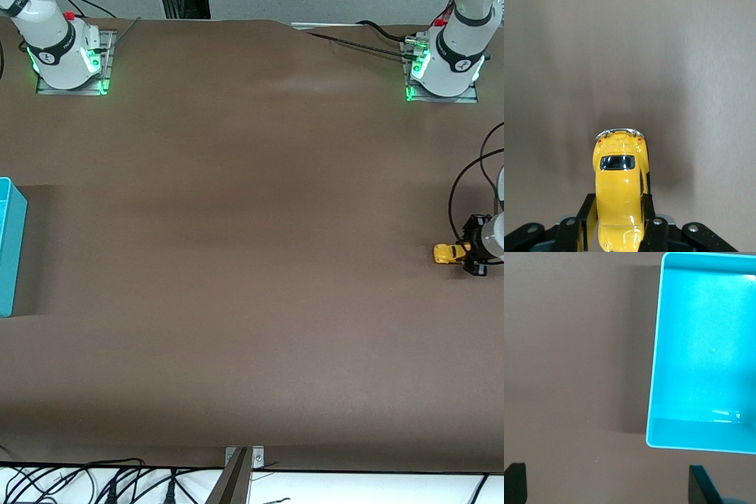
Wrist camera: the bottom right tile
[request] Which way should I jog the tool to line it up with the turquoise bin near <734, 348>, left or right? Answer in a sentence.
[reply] I'm going with right.
